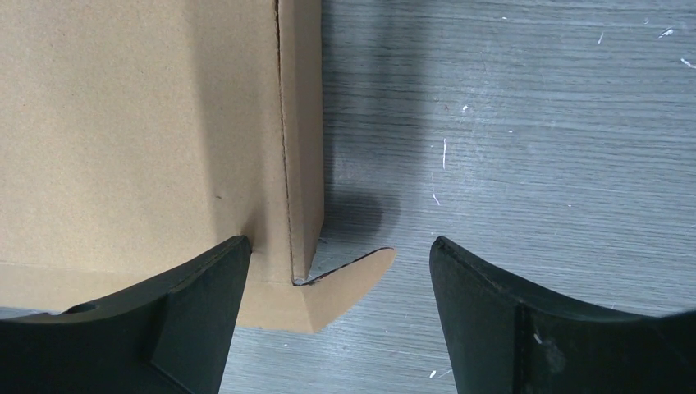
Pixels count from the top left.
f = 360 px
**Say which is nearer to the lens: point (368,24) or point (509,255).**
point (368,24)

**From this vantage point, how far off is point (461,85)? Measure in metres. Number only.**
0.171

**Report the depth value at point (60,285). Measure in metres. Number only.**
0.172

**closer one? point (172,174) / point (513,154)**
point (172,174)

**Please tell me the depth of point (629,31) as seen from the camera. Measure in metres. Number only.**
0.153

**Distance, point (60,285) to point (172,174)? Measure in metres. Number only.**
0.096

